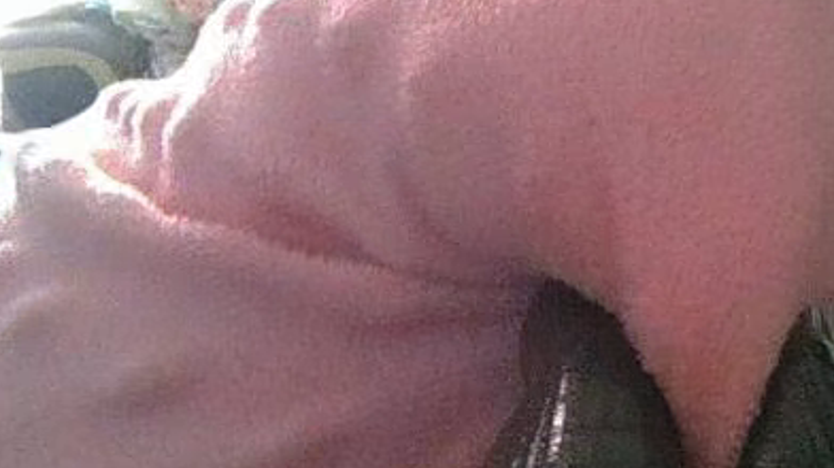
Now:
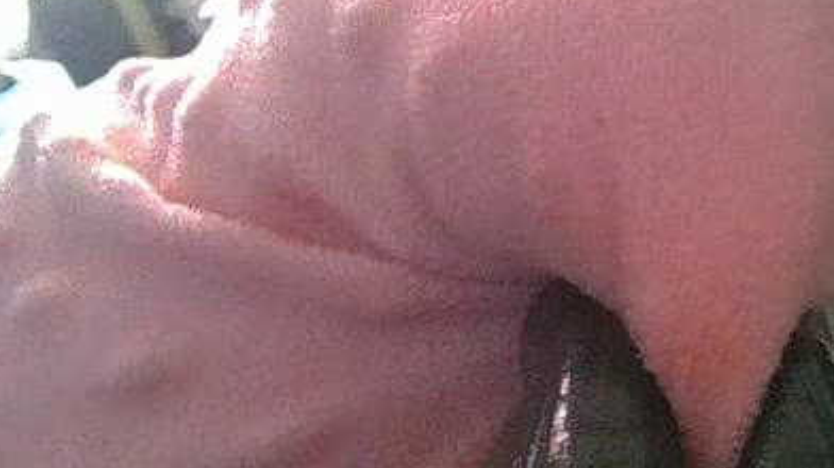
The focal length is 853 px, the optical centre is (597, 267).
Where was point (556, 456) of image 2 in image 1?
on the gripper
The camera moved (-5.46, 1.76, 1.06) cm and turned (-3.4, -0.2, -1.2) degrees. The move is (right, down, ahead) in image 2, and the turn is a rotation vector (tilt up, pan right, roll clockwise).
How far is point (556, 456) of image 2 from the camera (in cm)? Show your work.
In image 1: it moves with the camera, so can't triangulate
Depth ≈ 6.3 cm
